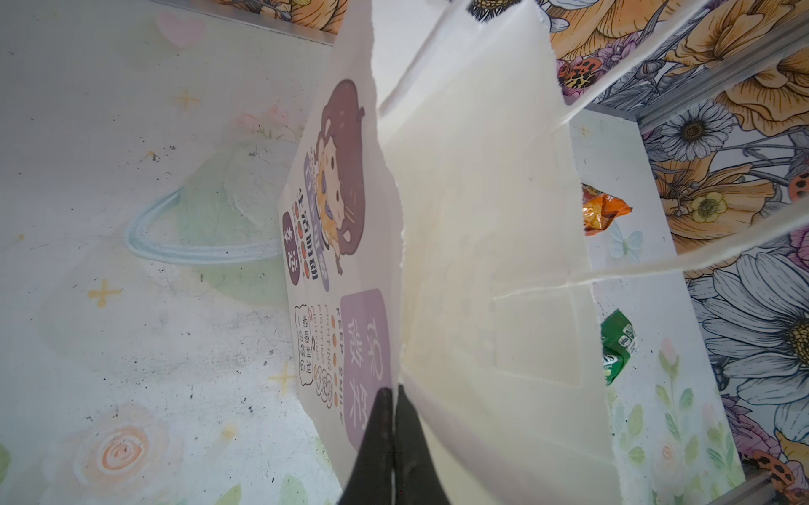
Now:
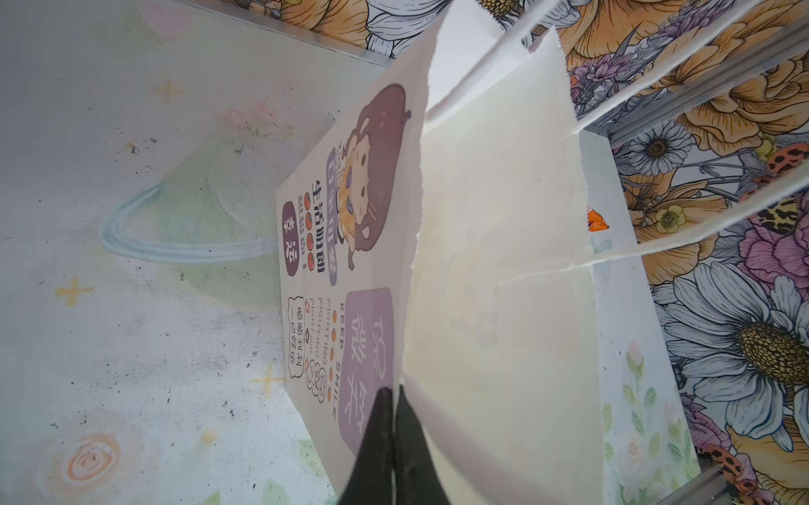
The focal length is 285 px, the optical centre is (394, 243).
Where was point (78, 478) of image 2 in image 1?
[112, 468]
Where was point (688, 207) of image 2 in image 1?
[730, 193]
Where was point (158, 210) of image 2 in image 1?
[178, 214]
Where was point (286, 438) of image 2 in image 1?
[303, 434]
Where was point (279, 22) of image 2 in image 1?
[290, 24]
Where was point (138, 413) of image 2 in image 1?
[164, 408]
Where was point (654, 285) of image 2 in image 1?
[690, 279]
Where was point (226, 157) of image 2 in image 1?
[240, 160]
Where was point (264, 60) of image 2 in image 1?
[275, 63]
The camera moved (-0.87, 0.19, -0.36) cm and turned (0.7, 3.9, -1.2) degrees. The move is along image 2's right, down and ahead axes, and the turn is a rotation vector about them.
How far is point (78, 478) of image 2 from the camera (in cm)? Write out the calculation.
In image 1: (112, 468)
Lens distortion: small, but non-square pixels can throw off triangulation
Depth ~ 22.9 cm
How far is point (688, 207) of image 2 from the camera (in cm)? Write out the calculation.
In image 1: (730, 193)
Lens distortion: small
With the camera's turn undone = (730, 193) rotated by (-0.7, -3.9, 1.2) degrees = (687, 206)
Shift in x = 687 - 688 = -1 px, too small to triangulate
Depth ~ 64.7 cm
